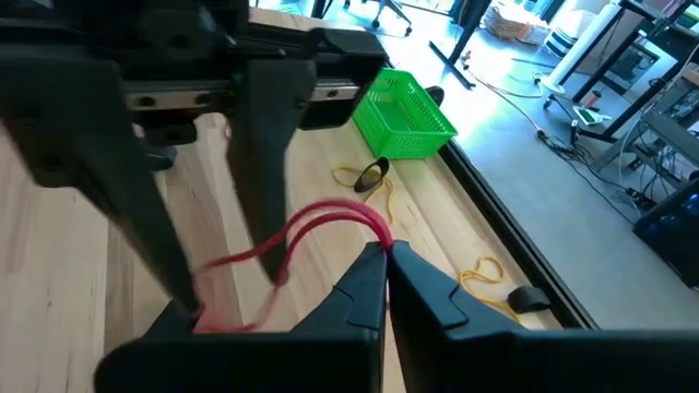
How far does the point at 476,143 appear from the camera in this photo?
8.050 ft

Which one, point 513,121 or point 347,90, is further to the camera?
point 513,121

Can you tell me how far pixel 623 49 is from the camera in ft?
9.918

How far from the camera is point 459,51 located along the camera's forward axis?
321.7cm

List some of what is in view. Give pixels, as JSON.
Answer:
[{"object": "red rubber band", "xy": [316, 223]}]

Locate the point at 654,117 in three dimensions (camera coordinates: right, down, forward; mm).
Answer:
(2117, -563, 2487)

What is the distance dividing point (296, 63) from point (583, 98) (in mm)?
4024

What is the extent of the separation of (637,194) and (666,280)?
79.4cm

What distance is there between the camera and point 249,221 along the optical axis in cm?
13.2

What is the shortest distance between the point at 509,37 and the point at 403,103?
15.564 feet

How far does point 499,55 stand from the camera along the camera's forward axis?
3995mm

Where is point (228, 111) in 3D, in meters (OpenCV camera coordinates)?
(-0.053, -0.035, 0.146)

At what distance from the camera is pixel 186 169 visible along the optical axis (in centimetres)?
34.9

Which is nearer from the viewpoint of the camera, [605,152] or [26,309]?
[26,309]

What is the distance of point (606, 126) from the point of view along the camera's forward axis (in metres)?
3.072

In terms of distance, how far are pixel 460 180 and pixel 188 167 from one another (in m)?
0.343

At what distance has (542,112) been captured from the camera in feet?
10.541

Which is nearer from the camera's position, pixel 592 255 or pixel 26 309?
pixel 26 309
